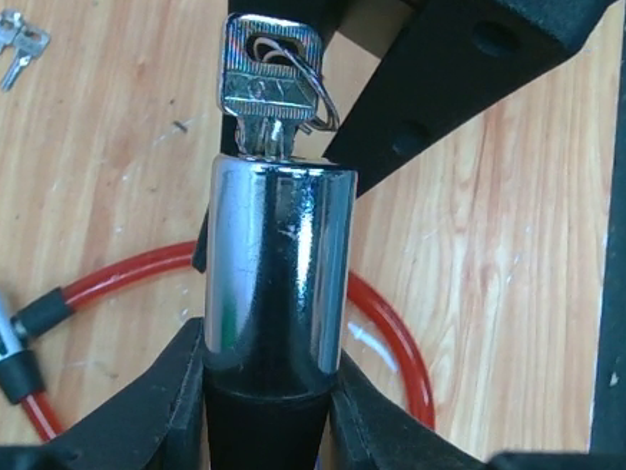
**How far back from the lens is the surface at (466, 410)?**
Around 30.7 cm.

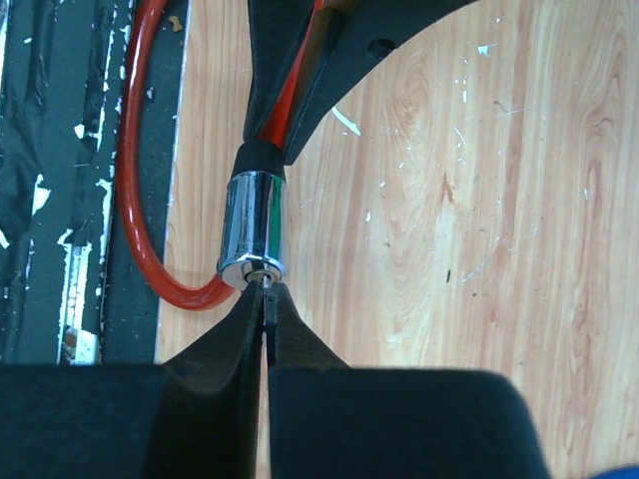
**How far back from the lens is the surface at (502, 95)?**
Around 35.2 cm.

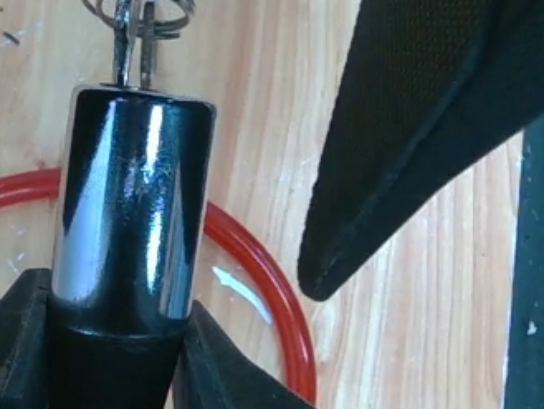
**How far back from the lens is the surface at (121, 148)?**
Around 10.3 cm.

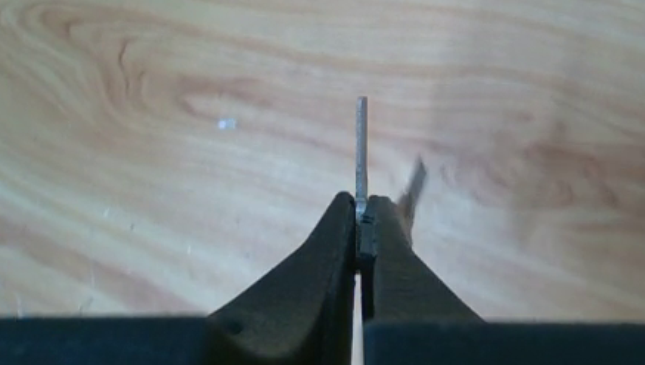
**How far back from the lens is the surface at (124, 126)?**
Around 30.4 cm.

